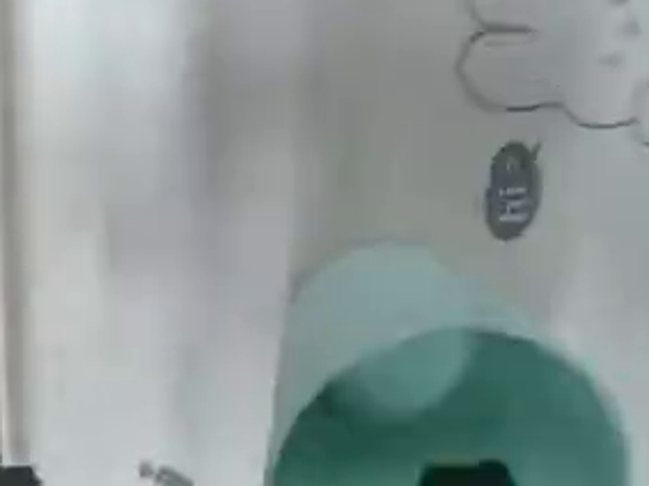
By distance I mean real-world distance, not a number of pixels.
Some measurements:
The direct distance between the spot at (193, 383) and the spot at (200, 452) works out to 2.3 cm.
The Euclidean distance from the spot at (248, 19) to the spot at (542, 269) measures 10.9 cm.
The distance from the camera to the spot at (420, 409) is 26.2 cm.
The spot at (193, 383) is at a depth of 25.6 cm.
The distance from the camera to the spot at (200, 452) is 26.3 cm.
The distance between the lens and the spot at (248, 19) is 22.6 cm.
